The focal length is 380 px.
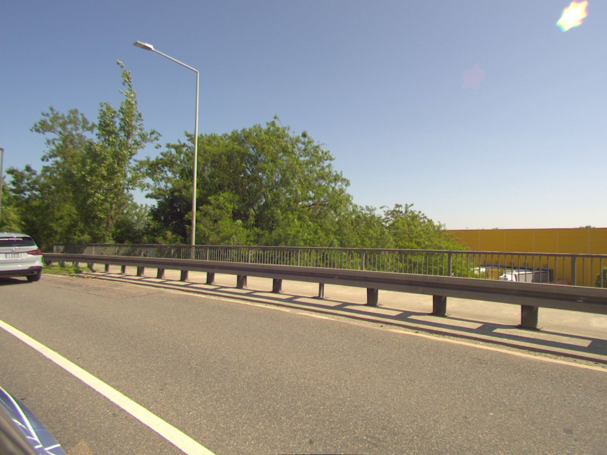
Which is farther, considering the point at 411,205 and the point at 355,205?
the point at 411,205

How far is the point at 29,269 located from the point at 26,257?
36cm

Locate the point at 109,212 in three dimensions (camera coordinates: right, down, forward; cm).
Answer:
(-1127, -84, 2266)

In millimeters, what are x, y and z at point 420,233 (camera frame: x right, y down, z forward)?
(9623, 469, 30669)

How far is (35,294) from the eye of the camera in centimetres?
1035

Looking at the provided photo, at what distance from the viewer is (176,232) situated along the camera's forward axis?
22.8m

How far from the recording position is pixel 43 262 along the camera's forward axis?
38.3ft

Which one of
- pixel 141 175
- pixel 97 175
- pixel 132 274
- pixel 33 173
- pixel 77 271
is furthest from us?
pixel 33 173

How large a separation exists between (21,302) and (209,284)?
13.6 feet

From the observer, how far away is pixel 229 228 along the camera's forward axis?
56.7ft

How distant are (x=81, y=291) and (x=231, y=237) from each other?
20.6ft

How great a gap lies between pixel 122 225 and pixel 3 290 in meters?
19.3

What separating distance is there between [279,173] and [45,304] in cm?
1399

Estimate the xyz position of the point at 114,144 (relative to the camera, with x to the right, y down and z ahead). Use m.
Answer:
(-10.34, -4.44, 21.23)

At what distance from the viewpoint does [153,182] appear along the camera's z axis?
27821 millimetres

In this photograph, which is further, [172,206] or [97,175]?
[172,206]

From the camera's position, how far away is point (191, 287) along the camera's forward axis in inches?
403

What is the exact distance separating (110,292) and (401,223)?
2527 cm

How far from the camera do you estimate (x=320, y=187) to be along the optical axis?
22.0m

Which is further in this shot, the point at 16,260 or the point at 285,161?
the point at 285,161

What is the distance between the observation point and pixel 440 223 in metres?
34.6

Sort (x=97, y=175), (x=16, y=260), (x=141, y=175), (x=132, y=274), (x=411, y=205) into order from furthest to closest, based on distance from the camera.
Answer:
(x=411, y=205)
(x=141, y=175)
(x=97, y=175)
(x=132, y=274)
(x=16, y=260)

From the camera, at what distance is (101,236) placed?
22187 millimetres
